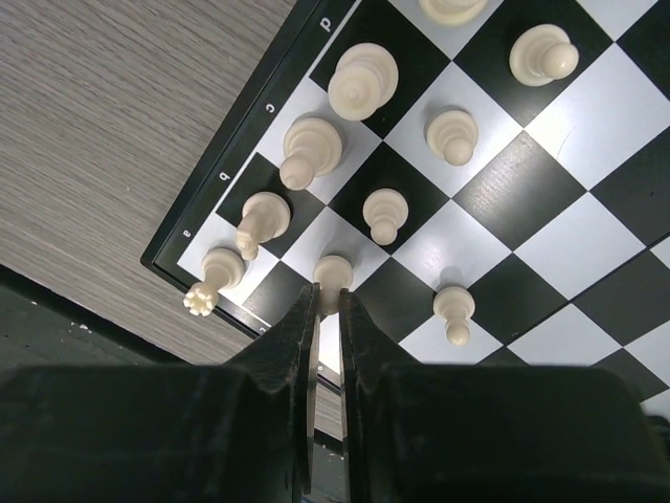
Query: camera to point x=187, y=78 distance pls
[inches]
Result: 6.0
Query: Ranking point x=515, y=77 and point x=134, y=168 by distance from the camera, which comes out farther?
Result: point x=134, y=168
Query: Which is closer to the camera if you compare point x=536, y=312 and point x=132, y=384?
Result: point x=132, y=384
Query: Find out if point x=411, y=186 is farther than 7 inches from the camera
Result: no
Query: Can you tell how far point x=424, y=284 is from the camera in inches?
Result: 6.4
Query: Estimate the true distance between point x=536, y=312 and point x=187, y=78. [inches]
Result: 6.4
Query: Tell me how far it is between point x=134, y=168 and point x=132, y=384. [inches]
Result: 6.4
